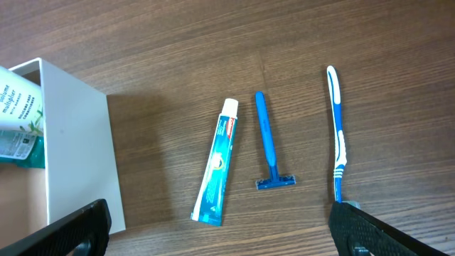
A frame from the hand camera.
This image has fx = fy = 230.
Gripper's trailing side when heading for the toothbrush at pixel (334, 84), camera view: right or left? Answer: Left.
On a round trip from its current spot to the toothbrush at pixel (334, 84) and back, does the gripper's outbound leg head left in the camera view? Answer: No.
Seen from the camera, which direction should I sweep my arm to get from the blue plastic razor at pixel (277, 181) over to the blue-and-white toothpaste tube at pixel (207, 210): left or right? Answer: Left.
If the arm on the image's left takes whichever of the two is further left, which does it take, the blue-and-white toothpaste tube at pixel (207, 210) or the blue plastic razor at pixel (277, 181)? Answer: The blue-and-white toothpaste tube.
